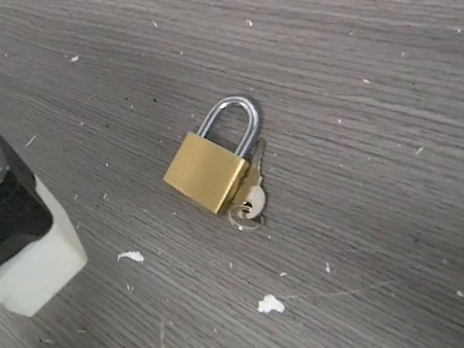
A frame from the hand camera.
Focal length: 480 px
the small brass padlock at pixel (205, 172) overall length: 5.3 centimetres.
